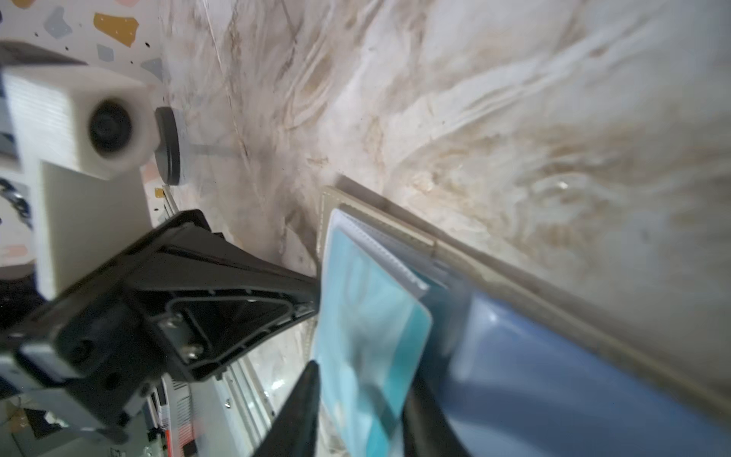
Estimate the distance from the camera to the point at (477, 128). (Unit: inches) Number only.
2.9
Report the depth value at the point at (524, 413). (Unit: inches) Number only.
2.4
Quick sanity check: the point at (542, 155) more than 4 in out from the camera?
Nope.
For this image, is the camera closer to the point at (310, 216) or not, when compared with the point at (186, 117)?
Yep.
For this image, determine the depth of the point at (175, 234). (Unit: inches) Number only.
5.3
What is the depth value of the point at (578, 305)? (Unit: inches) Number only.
2.4
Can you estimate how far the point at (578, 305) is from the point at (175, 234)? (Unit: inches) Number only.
6.6
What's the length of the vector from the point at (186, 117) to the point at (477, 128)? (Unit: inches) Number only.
14.4
